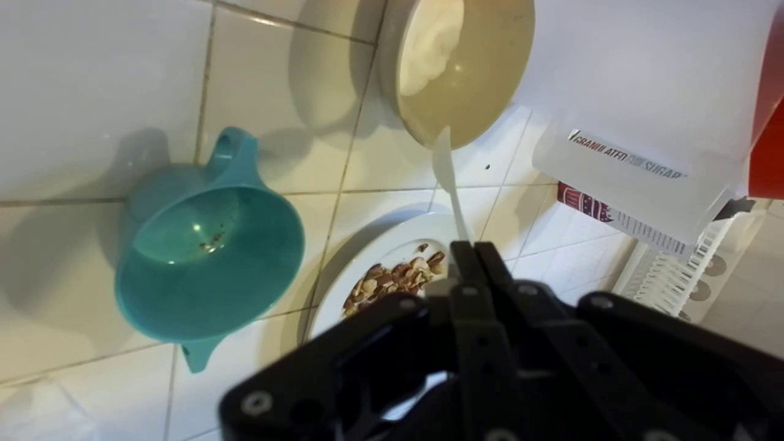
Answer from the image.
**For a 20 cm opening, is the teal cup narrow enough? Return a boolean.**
true

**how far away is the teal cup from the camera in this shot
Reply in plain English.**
28.5 cm.

